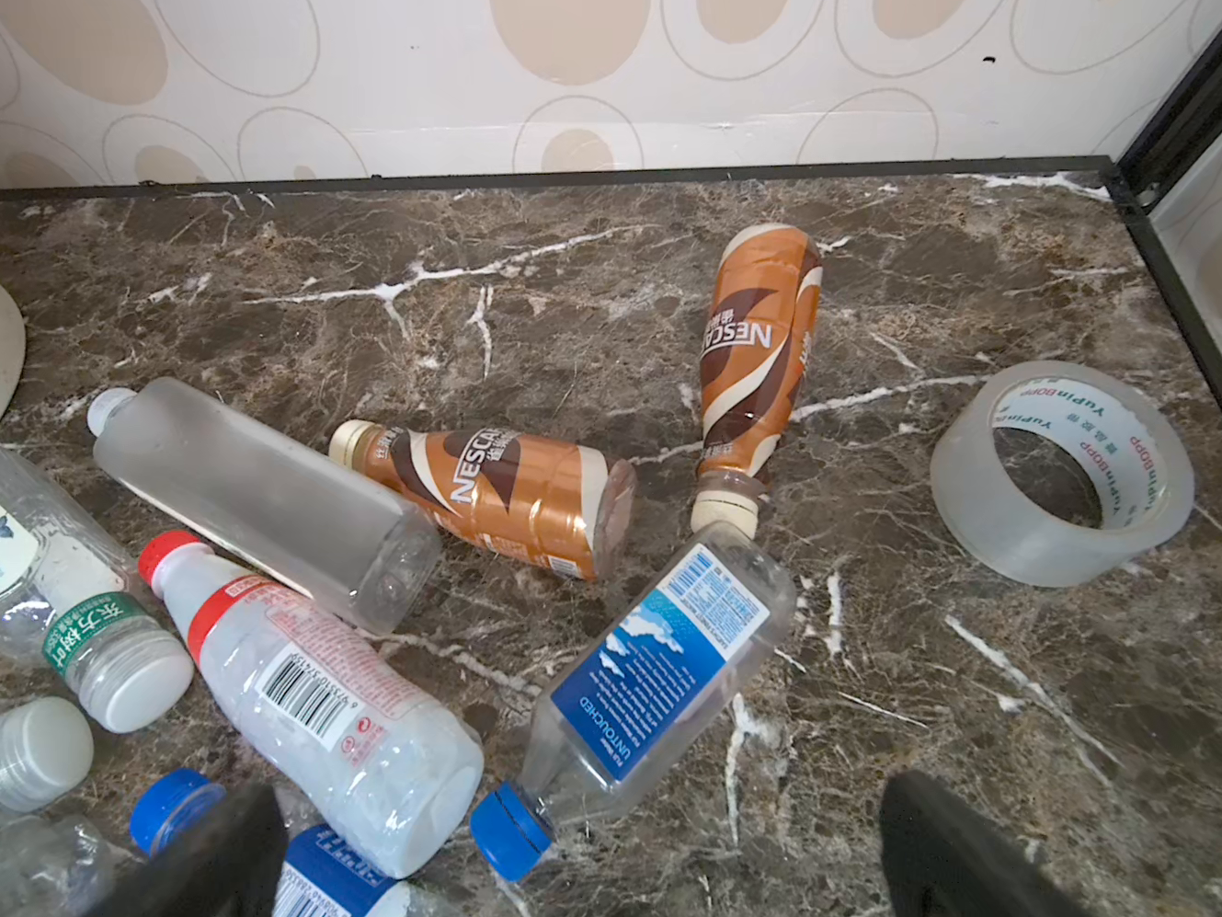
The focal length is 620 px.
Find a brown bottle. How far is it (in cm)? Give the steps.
Pixel: (531, 495)
Opposite edges: (461, 538), (496, 429)
Span in the image = √((496 - 461)² + (538 - 429)²) = 114 px
Physical span ≈ 5.2 cm
Depth = focal length × physical span / span in the image = 620 × 5.2 / 114 = 28.3 cm
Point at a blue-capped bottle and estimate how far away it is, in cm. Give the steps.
Pixel: (641, 694)
Opposite edges: (488, 860), (767, 556)
Span in the image = √((767 - 488)² + (860 - 556)²) = 413 px
Physical span ≈ 16.1 cm
Depth = focal length × physical span / span in the image = 620 × 16.1 / 413 = 24.2 cm
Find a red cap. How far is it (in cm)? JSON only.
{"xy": [169, 541], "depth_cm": 31.4}
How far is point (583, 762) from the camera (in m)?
0.23
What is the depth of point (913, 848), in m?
0.09
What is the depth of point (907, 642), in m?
0.30
